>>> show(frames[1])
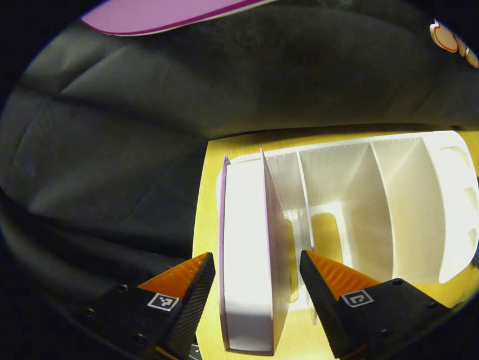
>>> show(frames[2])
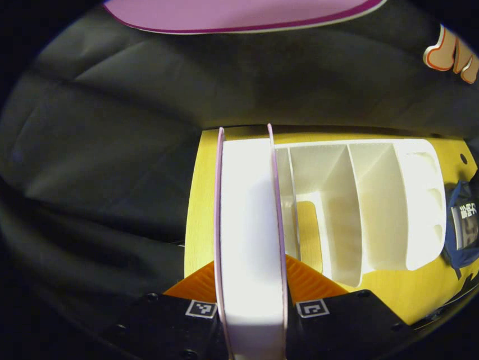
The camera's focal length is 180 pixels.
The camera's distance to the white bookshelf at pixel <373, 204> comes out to 27.6 centimeters.
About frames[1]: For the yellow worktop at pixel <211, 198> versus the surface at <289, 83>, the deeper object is the yellow worktop at pixel <211, 198>.
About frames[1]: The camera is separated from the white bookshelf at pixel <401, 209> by 20.1 centimeters.
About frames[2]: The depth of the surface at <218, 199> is 11.9 centimeters.
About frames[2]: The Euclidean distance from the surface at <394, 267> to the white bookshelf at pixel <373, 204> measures 15.1 centimeters.
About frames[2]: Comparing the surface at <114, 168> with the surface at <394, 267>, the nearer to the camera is the surface at <394, 267>.
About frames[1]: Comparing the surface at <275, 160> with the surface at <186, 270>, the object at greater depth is the surface at <275, 160>.
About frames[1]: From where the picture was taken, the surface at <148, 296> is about 6.5 centimeters away.
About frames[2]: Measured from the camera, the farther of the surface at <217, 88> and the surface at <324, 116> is the surface at <324, 116>.
